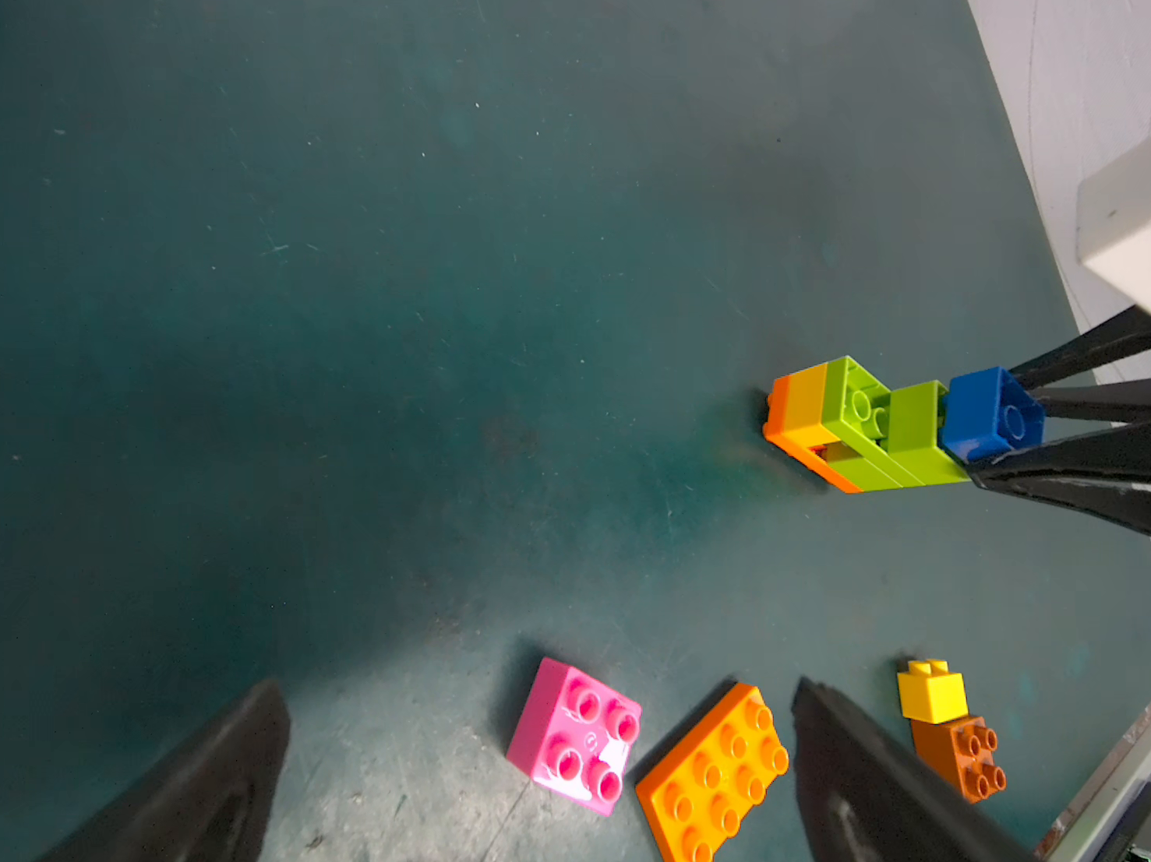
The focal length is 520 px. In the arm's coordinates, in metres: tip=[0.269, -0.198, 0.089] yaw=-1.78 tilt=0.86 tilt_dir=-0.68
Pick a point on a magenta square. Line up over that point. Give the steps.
Magenta square: at (580, 722)
Where the gripper would land: (428, 662)
Offset right in the image ~ 0.042 m
Offset up in the image ~ -0.016 m
Image right, in the arm's axes = (cos(yaw), sin(yaw)) = (cos(-1.78), sin(-1.78)) = (-0.208, -0.978)
Image up, in the arm's axes = (-sin(yaw), cos(yaw)) = (0.978, -0.208)
Move = offset right * image right + offset up * image up = 0.042 * (-0.208, -0.978) + (-0.016) * (0.978, -0.208) = (-0.024, -0.038) m
New position = tip + move = (0.269, -0.198) + (-0.024, -0.038) = (0.245, -0.236) m
Length of the move = sqrt((-0.024)**2 + (-0.038)**2) = 0.045 m
Already lined up (within 0.02 m)? 0.045 >= 0.02, so no
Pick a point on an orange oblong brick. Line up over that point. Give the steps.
Orange oblong brick: at (700, 790)
Where the gripper would land: (428, 662)
Offset right in the image ~ 0.098 m
Offset up in the image ~ -0.045 m
Image right, in the arm's axes = (cos(yaw), sin(yaw)) = (cos(-1.78), sin(-1.78)) = (-0.208, -0.978)
Image up, in the arm's axes = (-sin(yaw), cos(yaw)) = (0.978, -0.208)
Move = offset right * image right + offset up * image up = 0.098 * (-0.208, -0.978) + (-0.045) * (0.978, -0.208) = (-0.064, -0.086) m
New position = tip + move = (0.269, -0.198) + (-0.064, -0.086) = (0.205, -0.284) m
Length of the move = sqrt((-0.064)**2 + (-0.086)**2) = 0.107 m
Already lined up (within 0.02 m)? 0.107 >= 0.02, so no
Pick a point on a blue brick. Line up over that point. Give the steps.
Blue brick: at (997, 420)
Where the gripper would land: (428, 662)
Offset right in the image ~ 0.186 m
Offset up in the image ~ 0.076 m
Image right, in the arm's axes = (cos(yaw), sin(yaw)) = (cos(-1.78), sin(-1.78)) = (-0.208, -0.978)
Image up, in the arm's axes = (-sin(yaw), cos(yaw)) = (0.978, -0.208)
Move = offset right * image right + offset up * image up = 0.186 * (-0.208, -0.978) + 0.076 * (0.978, -0.208) = (0.036, -0.198) m
New position = tip + move = (0.269, -0.198) + (0.036, -0.198) = (0.305, -0.396) m
Length of the move = sqrt(0.036**2 + (-0.198)**2) = 0.201 m
Already lined up (within 0.02 m)? 0.201 >= 0.02, so no
